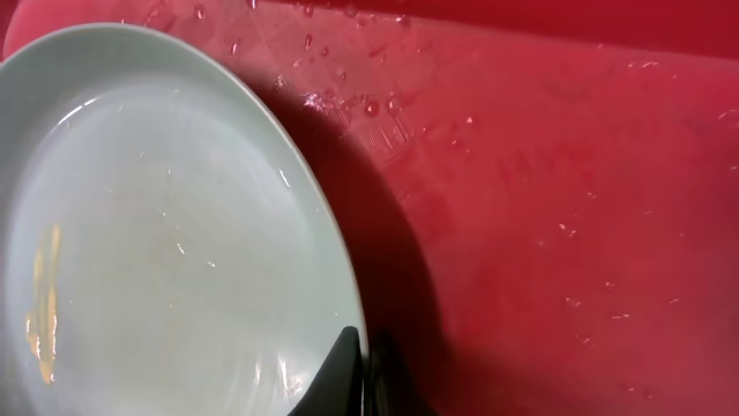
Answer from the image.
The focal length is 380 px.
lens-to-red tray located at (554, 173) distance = 8 centimetres
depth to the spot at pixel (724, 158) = 7 centimetres
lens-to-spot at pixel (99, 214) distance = 13 centimetres
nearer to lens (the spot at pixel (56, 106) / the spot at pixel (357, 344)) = the spot at pixel (357, 344)
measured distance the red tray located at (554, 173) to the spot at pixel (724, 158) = 3 centimetres
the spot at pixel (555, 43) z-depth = 8 centimetres
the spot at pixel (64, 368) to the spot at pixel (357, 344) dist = 13 centimetres
